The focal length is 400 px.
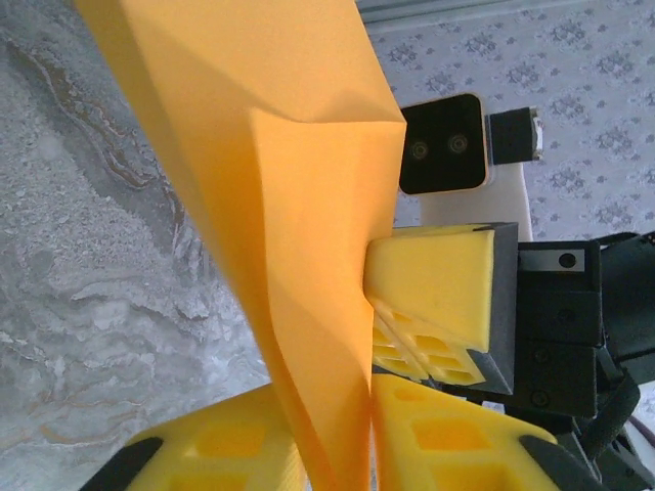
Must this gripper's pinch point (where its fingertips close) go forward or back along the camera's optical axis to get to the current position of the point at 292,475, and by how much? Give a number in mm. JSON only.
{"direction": "back", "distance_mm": 32}

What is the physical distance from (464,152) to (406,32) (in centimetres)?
61.5

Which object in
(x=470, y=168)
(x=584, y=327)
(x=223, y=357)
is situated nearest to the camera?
(x=584, y=327)

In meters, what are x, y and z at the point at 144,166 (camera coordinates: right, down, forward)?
(-0.117, -0.050, 0.248)

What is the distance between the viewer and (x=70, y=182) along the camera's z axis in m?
0.200

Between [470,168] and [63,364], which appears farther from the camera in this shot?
[63,364]

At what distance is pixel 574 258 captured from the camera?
0.506 feet

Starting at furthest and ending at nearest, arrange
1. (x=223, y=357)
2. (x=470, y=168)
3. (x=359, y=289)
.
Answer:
(x=223, y=357)
(x=470, y=168)
(x=359, y=289)

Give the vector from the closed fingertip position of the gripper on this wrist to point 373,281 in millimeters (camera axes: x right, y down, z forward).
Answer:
(9, -26, 9)

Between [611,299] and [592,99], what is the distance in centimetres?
54.6

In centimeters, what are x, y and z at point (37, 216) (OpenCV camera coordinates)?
(-13.7, -1.4, 18.4)

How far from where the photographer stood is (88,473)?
0.210m

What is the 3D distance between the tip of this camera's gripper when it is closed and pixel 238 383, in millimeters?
290

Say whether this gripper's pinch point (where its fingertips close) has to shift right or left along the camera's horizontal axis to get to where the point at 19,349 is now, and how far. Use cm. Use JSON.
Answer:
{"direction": "left", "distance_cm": 14.0}

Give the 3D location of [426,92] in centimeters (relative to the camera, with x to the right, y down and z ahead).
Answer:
(15.9, -26.0, 67.8)

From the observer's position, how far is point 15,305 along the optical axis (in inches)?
6.87

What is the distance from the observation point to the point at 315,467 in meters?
0.071

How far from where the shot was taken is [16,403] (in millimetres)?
176

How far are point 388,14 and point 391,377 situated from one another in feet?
2.414

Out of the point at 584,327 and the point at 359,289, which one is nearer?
the point at 359,289

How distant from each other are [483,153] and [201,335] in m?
0.237

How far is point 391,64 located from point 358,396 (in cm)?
71.0

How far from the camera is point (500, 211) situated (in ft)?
0.583

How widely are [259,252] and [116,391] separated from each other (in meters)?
0.214

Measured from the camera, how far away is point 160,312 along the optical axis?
261mm

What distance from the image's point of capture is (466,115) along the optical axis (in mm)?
172

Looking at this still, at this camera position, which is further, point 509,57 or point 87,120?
point 509,57
